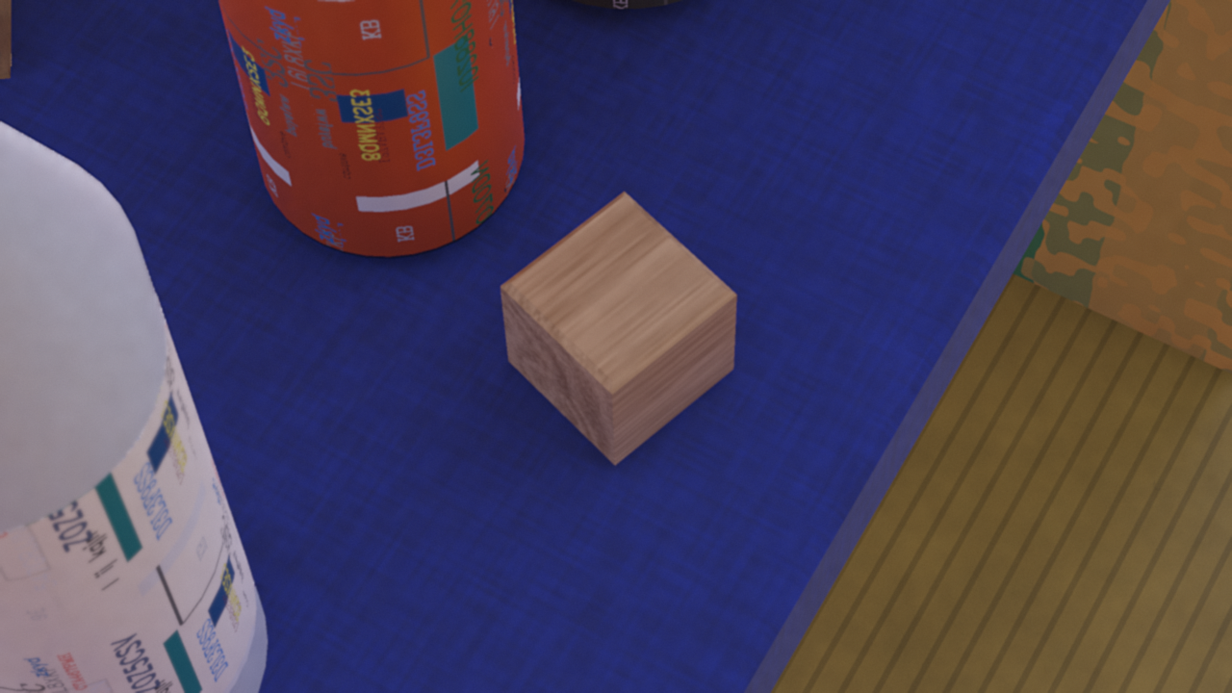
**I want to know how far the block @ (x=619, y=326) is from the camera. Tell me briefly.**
45.8cm.

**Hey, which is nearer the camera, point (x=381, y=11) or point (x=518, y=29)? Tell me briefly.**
Looks like point (x=381, y=11).

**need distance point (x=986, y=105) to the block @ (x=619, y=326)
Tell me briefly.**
The distance is about 10.6cm.

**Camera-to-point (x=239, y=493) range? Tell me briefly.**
Around 47.7cm.

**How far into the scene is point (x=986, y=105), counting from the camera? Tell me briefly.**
The camera is 51.8cm from point (x=986, y=105).

